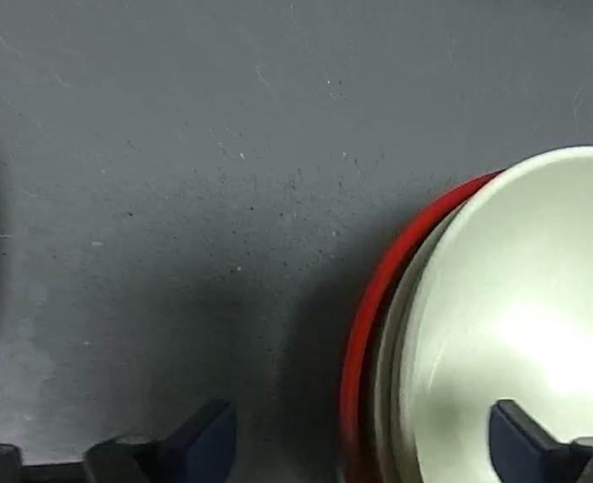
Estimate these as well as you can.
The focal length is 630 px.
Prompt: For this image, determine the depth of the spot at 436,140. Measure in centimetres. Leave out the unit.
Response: 27.9

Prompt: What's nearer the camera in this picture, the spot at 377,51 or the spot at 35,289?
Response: spot at 35,289

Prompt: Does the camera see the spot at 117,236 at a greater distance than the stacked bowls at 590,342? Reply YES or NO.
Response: YES

